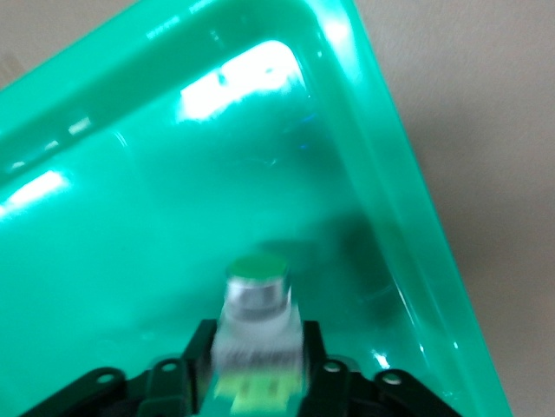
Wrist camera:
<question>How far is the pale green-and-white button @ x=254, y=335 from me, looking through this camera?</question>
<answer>13 cm from the camera.</answer>
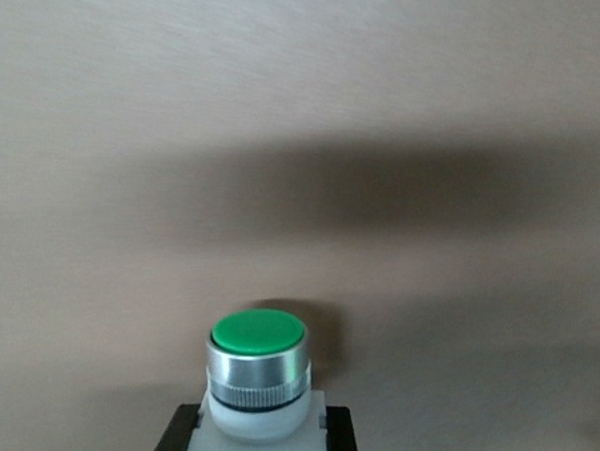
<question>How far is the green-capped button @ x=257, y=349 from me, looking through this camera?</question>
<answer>13 cm from the camera.</answer>
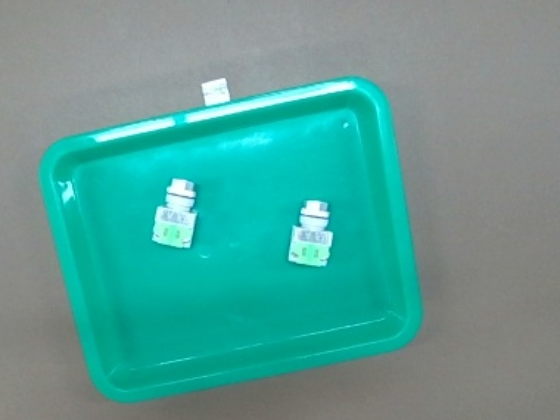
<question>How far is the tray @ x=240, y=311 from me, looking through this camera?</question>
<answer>57 cm from the camera.</answer>
